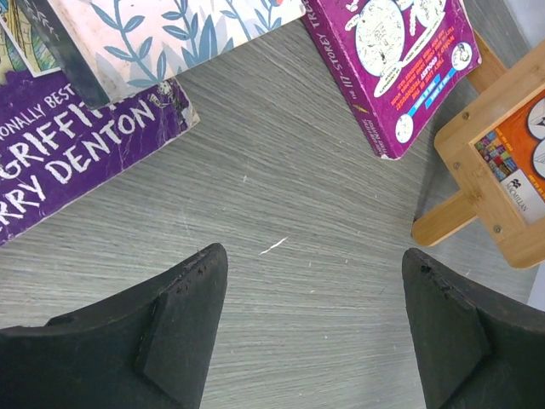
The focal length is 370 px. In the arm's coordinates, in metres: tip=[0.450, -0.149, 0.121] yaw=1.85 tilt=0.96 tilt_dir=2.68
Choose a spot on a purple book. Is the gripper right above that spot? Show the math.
Purple book: pixel (44, 148)
Where the gripper would land: (198, 209)
Gap right in the picture: about -0.074 m
Gap up in the picture: about 0.041 m
Picture right, in the arm's axes = (cos(yaw), sin(yaw)) = (cos(1.85), sin(1.85)) = (-0.276, 0.961)
Picture up, in the arm's axes = (-sin(yaw), cos(yaw)) = (-0.961, -0.276)
Move = gap right * picture right + gap up * picture up = -0.074 * (-0.276, 0.961) + 0.041 * (-0.961, -0.276) = (-0.019, -0.082) m
New position = tip + move = (0.450, -0.149) + (-0.019, -0.082) = (0.431, -0.231) m
Length of the move = sqrt((-0.019)^2 + (-0.082)^2) = 0.084 m
Lined up (within 0.02 m)? 0.084 >= 0.02, so no
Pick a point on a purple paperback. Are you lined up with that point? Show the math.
Purple paperback: pixel (395, 44)
Where the gripper would land: (198, 209)
Gap right in the picture: about 0.143 m
Gap up in the picture: about 0.107 m
Picture right, in the arm's axes = (cos(yaw), sin(yaw)) = (cos(1.85), sin(1.85)) = (-0.276, 0.961)
Picture up, in the arm's axes = (-sin(yaw), cos(yaw)) = (-0.961, -0.276)
Move = gap right * picture right + gap up * picture up = 0.143 * (-0.276, 0.961) + 0.107 * (-0.961, -0.276) = (-0.142, 0.108) m
New position = tip + move = (0.450, -0.149) + (-0.142, 0.108) = (0.308, -0.041) m
Length of the move = sqrt((-0.142)^2 + 0.108^2) = 0.178 m
Lined up (within 0.02 m)? 0.178 >= 0.02, so no
